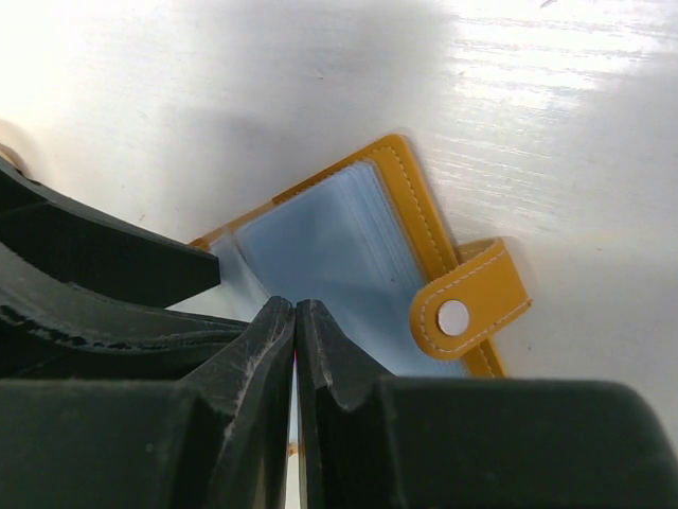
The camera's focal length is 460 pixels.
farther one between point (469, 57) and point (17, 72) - point (17, 72)
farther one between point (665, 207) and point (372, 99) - point (372, 99)
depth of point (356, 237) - 0.16m
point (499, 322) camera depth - 0.14m
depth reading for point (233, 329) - 0.14m
